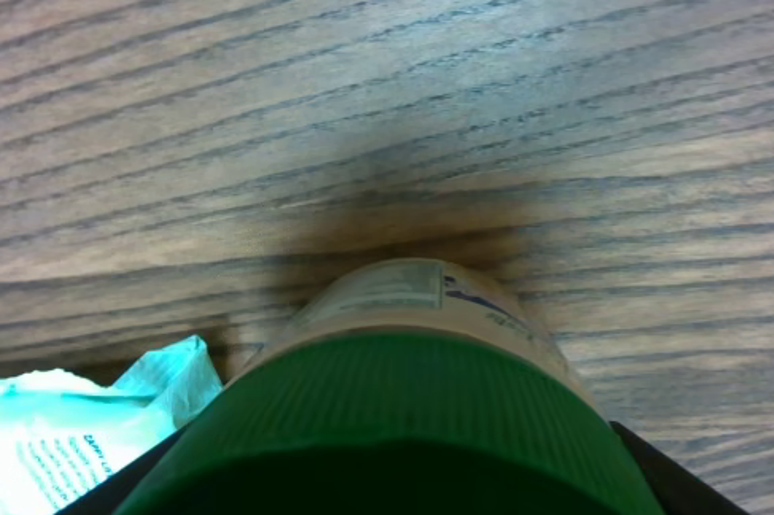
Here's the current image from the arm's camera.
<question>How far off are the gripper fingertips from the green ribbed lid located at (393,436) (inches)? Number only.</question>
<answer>1.7</answer>
